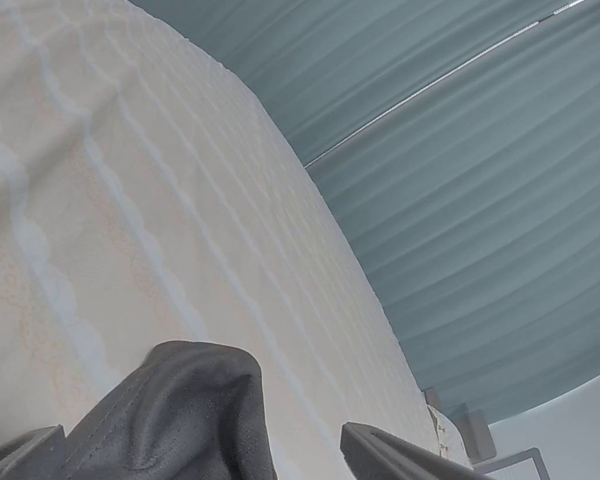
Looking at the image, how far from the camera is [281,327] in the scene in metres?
0.291

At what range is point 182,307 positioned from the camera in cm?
17.7

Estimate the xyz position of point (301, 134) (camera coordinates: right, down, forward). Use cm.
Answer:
(2.2, -50.9, 146.5)

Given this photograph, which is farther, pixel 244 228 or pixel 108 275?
pixel 244 228

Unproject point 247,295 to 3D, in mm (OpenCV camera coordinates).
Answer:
(-46, 48, 261)

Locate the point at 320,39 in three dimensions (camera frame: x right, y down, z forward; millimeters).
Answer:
(152, -964, 1377)

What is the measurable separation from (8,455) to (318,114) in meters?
1.552

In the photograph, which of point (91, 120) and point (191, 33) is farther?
point (191, 33)

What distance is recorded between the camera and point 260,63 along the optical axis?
1449 mm

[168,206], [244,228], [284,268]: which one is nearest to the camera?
[168,206]

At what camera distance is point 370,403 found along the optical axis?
0.456 meters

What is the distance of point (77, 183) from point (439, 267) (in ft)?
5.002

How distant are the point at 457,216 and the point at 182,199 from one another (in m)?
1.414

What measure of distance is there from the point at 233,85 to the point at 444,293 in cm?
127.4

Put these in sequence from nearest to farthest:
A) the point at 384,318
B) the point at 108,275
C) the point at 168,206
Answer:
the point at 108,275
the point at 168,206
the point at 384,318

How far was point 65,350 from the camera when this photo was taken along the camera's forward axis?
0.093 meters

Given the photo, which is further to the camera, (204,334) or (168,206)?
(168,206)

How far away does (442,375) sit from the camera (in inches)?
59.97

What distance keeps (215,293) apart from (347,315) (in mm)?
398

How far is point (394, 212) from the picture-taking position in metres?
1.447

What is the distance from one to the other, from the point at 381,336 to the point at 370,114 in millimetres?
996

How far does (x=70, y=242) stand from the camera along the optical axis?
0.399 feet

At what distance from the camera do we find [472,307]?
143.0 centimetres
